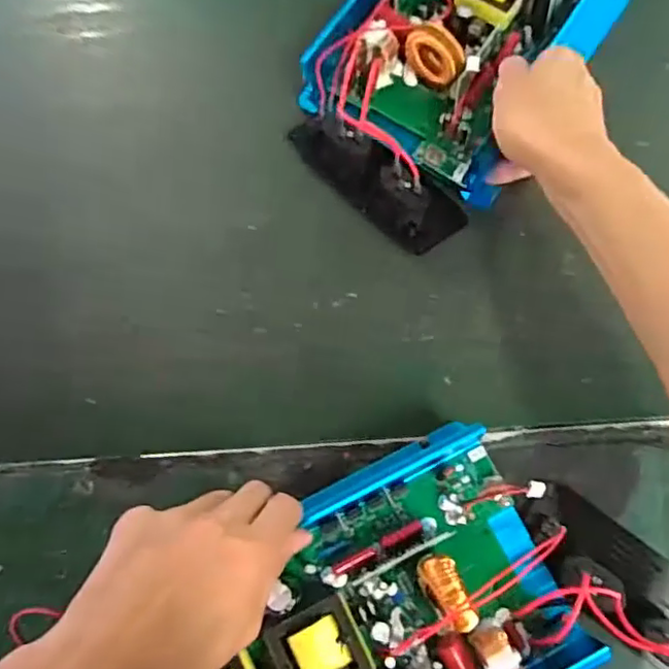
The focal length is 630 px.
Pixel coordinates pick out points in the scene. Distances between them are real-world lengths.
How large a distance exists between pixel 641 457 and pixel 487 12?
1.094ft

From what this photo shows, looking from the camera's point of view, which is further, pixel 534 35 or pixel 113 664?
pixel 534 35

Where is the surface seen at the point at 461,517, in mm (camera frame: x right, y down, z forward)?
(77, 111, 361)

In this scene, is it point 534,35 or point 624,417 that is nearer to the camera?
point 624,417

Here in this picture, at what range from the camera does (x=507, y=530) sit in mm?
370

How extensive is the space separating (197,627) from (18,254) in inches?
29.32

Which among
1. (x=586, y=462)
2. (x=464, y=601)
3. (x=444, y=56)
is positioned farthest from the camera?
(x=444, y=56)

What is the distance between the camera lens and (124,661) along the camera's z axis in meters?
0.257

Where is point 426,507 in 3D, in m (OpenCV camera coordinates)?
(0.058, 0.108, 0.375)

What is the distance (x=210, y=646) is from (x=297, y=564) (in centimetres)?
9.4

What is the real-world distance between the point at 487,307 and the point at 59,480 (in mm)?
312

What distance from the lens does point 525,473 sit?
0.392 meters

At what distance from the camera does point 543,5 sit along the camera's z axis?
1.525 feet

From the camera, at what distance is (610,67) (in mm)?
1121

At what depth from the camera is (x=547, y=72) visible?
14.53 inches

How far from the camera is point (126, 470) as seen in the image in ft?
1.381

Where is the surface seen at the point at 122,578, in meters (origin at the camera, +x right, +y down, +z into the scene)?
(-0.090, 0.106, 0.271)

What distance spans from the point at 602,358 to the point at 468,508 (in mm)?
150

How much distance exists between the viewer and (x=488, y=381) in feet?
1.443

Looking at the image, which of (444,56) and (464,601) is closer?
(464,601)

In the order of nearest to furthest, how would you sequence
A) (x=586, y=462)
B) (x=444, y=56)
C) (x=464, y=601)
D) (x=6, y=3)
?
(x=464, y=601), (x=586, y=462), (x=444, y=56), (x=6, y=3)

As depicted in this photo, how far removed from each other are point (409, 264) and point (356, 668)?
27.2 centimetres

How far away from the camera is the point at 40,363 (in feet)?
2.939
